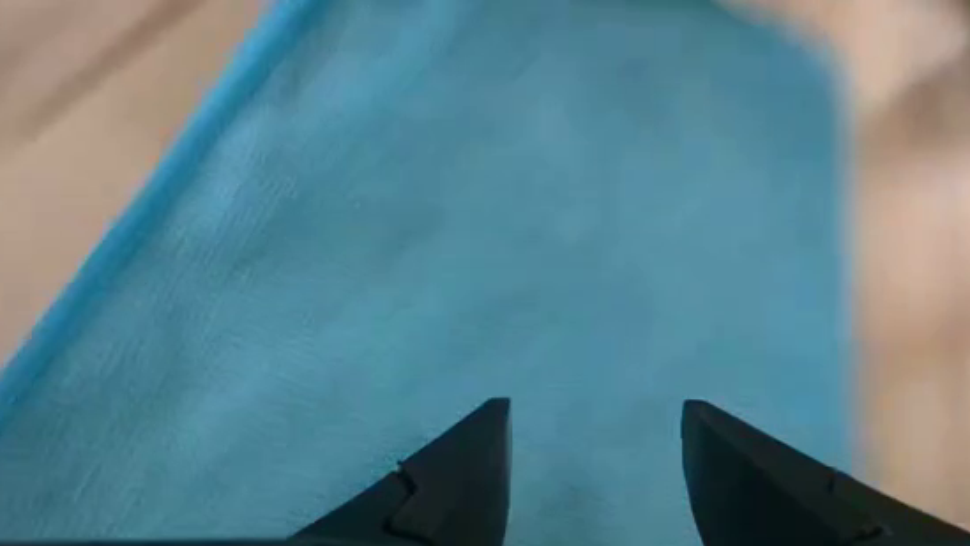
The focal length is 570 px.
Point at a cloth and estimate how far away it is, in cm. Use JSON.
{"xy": [488, 200], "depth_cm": 15.9}
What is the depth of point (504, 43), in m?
0.181
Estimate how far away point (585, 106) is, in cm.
18.9
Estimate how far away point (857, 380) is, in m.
0.205
